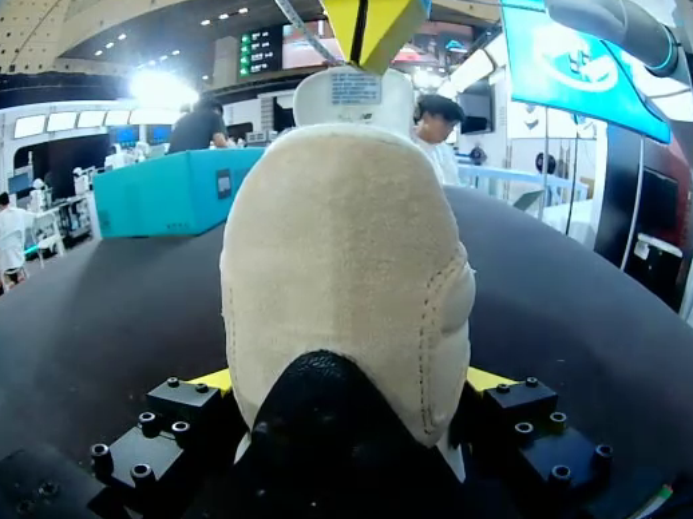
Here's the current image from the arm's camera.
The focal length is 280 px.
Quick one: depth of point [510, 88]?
39.4 in.
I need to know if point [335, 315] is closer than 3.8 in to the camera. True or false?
True.
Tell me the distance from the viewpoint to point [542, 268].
10.9 in.
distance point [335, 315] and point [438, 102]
56.7 in.
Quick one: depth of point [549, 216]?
61.1 in.
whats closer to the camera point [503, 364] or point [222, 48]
Point [503, 364].
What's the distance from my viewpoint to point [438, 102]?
46.7 in.
